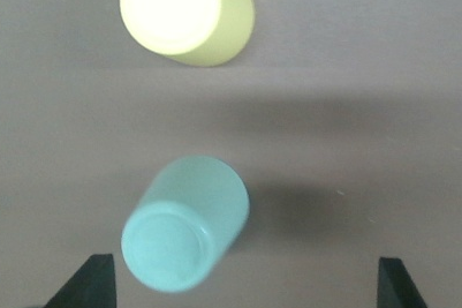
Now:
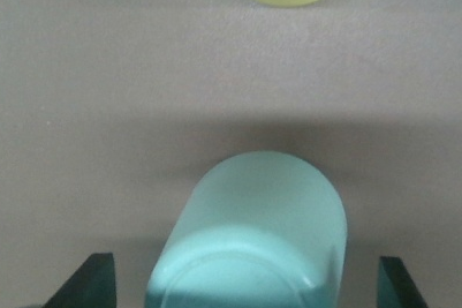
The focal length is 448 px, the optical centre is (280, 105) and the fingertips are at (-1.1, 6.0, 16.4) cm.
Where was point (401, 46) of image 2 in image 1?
[279, 88]
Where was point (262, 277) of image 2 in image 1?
[179, 226]
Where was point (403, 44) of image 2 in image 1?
[280, 87]
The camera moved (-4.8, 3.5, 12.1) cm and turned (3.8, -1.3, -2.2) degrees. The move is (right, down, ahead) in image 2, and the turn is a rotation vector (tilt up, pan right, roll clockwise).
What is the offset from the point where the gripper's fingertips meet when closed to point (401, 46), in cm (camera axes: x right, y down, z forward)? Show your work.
In image 1: (279, 88)
Lens distortion: small
Corrected for the turn = (279, 88) rotated by (-3.8, 1.3, 2.2) degrees = (289, 118)
Disparity in x = 289 − 401 = -112 px
Pixels from centre = 289 − 280 = 9 px
Depth = (focal length × move right − pixels from centre × move ahead) / disparity = (448 × (-4.8) − 9 × 12.1) / (-112) = (-2150.4 − 108.9) / (-112) = -2259.3 / (-112) = 20.2 cm
Right of the camera = (x − centre x) × depth / focal length = (401 − 280) × 20.2 / 448 = 5.5 cm
Down from the camera = (y − centre y) × depth / focal length = (46 − 105) × 20.2 / 448 = -2.7 cm
Offset = (right, down, depth) − fingertips = (5.5, -2.7, 20.2) − (-1.1, 6.0, 16.4) = (6.6, -8.7, 3.8) cm
If I closed now, would that point be between the fingertips? no
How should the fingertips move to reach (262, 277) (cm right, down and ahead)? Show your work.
In image 1: (179, 226)
Lens distortion: small
Corrected for the turn = (179, 226) rotated by (-3.8, 1.3, 2.2) degrees = (183, 254)
Disparity in x = 183 − 262 = -79 px
Pixels from centre = 183 − 280 = -97 px
Depth = (focal length × move right − pixels from centre × move ahead) / disparity = (448 × (-4.8) − (-97) × 12.1) / (-79) = (-2150.4 − (-1173.7)) / (-79) = -976.7 / (-79) = 12.4 cm
Right of the camera = (x − centre x) × depth / focal length = (262 − 280) × 12.4 / 448 = -0.5 cm
Down from the camera = (y − centre y) × depth / focal length = (277 − 105) × 12.4 / 448 = 4.8 cm
Offset = (right, down, depth) − fingertips = (-0.5, 4.8, 12.4) − (-1.1, 6.0, 16.4) = (0.6, -1.2, -4.0) cm
If I closed now, would that point be between the fingertips? maybe
